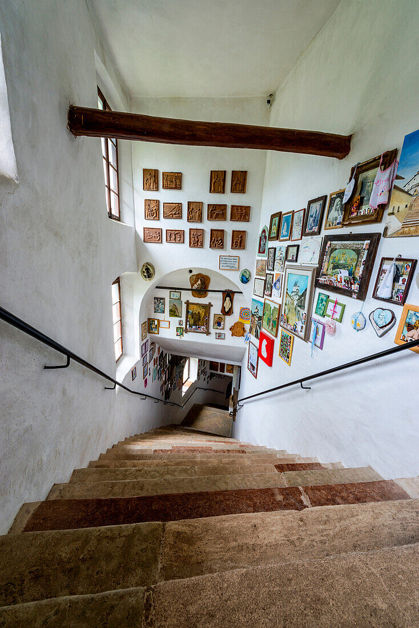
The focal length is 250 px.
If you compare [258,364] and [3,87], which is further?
[258,364]

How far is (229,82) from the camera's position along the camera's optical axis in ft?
11.4

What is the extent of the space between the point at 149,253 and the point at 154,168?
1368 millimetres

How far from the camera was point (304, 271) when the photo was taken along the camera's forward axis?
257 centimetres

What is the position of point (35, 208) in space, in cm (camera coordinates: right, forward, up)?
(-109, 156, 66)

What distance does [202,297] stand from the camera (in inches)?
200

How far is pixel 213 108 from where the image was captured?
152 inches

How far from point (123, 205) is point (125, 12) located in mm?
2029

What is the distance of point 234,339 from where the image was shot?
5.14 meters

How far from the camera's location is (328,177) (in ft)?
7.54

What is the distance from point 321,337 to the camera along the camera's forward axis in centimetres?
226

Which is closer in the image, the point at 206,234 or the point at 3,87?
the point at 3,87

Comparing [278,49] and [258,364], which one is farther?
[258,364]

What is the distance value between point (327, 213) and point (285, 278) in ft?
3.06

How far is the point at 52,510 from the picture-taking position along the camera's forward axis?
4.49ft

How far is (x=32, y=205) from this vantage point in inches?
60.3

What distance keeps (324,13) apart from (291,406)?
3.90m

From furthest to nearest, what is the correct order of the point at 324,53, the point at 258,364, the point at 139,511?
the point at 258,364, the point at 324,53, the point at 139,511

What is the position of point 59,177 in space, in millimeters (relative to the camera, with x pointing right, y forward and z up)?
(-1116, 1858, 1015)

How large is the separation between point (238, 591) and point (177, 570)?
264 millimetres

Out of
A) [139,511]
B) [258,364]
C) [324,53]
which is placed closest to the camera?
[139,511]

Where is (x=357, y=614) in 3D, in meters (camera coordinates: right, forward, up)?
(0.35, 0.58, -0.70)

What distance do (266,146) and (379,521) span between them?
2.73 meters
